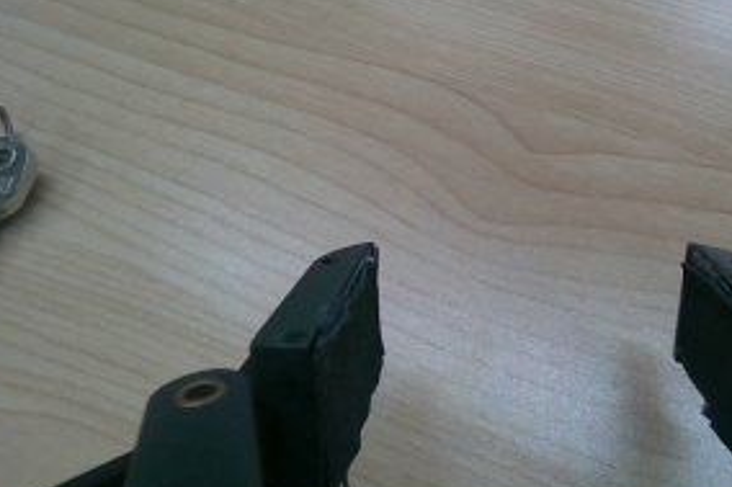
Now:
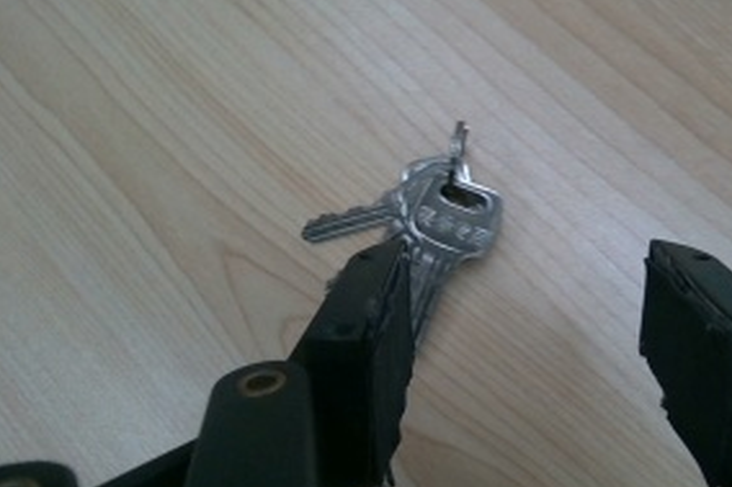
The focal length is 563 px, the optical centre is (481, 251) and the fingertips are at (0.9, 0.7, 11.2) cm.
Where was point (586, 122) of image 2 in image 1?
[139, 81]
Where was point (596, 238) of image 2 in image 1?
[154, 166]
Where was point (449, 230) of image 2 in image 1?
out of view
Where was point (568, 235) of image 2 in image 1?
[126, 173]
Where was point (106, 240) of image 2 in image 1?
out of view
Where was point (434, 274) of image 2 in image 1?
out of view
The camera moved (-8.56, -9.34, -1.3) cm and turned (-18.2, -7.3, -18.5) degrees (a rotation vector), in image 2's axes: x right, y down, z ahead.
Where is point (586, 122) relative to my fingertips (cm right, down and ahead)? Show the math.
Same point in image 1: (139, 81)
Lens distortion: small
Without the rotation = (139, 81) rotated by (18.2, 7.3, 18.5) degrees = (284, -230)
Disparity in y = -230 - 122 = -352 px
Pixels from centre = -230 - 251 = -481 px
Depth = (focal length * move down - pixels from centre * move ahead) / disparity = (563 * (-9.34) - (-481) * (-1.3)) / (-352) = (-5258.42 - 625.3) / (-352) = -5883.72 / (-352) = 16.7 cm
Right of the camera = (x - centre x) * depth / focal length = (586 - 481) * 16.7 / 563 = 3.1 cm
Down from the camera = (y - centre y) * depth / focal length = (122 - 251) * 16.7 / 563 = -3.8 cm
From the fingertips = (right, down, depth) - fingertips = (3.1, -3.8, 16.7) - (0.9, 0.7, 11.2) = (2.2, -4.5, 5.5) cm
Between the fingers? no
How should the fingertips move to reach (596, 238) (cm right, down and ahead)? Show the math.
Same point in image 1: (154, 166)
Lens distortion: small
Without the rotation = (154, 166) rotated by (18.2, 7.3, 18.5) degrees = (283, -119)
Disparity in y = -119 - 238 = -357 px
Pixels from centre = -119 - 251 = -370 px
Depth = (focal length * move down - pixels from centre * move ahead) / disparity = (563 * (-9.34) - (-370) * (-1.3)) / (-357) = (-5258.42 - 481) / (-357) = -5739.42 / (-357) = 16.1 cm
Right of the camera = (x - centre x) * depth / focal length = (596 - 481) * 16.1 / 563 = 3.3 cm
Down from the camera = (y - centre y) * depth / focal length = (238 - 251) * 16.1 / 563 = -0.4 cm
From the fingertips = (right, down, depth) - fingertips = (3.3, -0.4, 16.1) - (0.9, 0.7, 11.2) = (2.4, -1.1, 4.9) cm
Between the fingers? no
